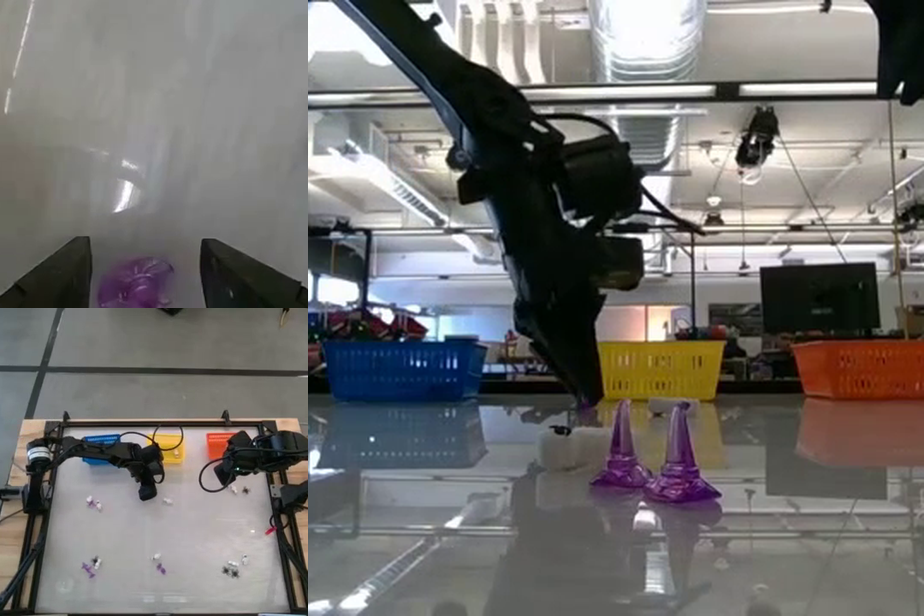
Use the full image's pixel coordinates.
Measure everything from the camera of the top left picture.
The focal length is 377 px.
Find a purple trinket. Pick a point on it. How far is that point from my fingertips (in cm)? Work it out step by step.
Where the fingertips would meet: pixel (146, 254), depth ≈ 11.0 cm
Purple trinket: pixel (133, 288), depth ≈ 11.1 cm
Forward = object depth - fingertip depth = 11.1 - 11.0 = 0.1 cm
Right of the fingertips ≈ -0.4 cm
Down from the fingertips ≈ 1.0 cm
Straight-line distance = sqrt(forward^2 + right^2 + down^2) = sqrt(0.1^2 + (-0.4)^2 + 1.0^2) = 1.1 cm
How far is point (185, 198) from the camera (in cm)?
11.6
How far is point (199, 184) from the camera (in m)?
0.117
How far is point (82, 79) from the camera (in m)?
0.110
